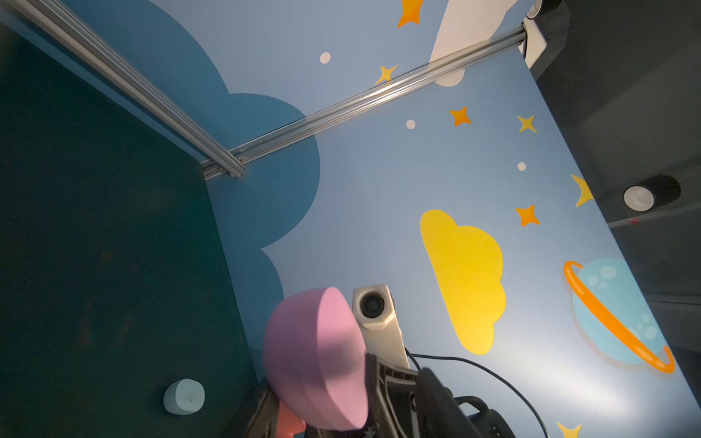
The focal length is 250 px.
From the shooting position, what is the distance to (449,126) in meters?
0.626

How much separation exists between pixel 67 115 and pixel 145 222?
0.164m

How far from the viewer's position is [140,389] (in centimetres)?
32.1

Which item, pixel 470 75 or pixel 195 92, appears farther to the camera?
pixel 470 75

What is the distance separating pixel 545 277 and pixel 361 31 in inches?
25.43

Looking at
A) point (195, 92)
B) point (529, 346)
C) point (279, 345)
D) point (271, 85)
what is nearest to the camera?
point (279, 345)

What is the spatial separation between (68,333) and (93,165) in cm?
22.7

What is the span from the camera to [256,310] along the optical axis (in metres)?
0.622

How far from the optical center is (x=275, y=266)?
63.0 centimetres

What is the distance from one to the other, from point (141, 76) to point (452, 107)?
2.147 ft

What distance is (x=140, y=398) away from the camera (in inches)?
12.49

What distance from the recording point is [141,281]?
373 millimetres

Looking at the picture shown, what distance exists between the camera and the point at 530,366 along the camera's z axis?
1.826 ft

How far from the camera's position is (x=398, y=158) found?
2.062ft

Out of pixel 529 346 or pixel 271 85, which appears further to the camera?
pixel 529 346

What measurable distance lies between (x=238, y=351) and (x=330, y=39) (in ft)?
2.084

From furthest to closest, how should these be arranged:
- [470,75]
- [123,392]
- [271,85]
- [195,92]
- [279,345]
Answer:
[470,75], [271,85], [195,92], [123,392], [279,345]

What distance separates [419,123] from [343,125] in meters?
0.199

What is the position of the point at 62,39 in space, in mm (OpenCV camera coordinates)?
(-346, -229, 302)

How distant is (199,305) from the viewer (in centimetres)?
47.5

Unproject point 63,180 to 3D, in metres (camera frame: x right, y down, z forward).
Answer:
(-0.361, -0.070, 0.314)

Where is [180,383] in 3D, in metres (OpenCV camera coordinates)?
(-0.240, 0.197, 0.357)
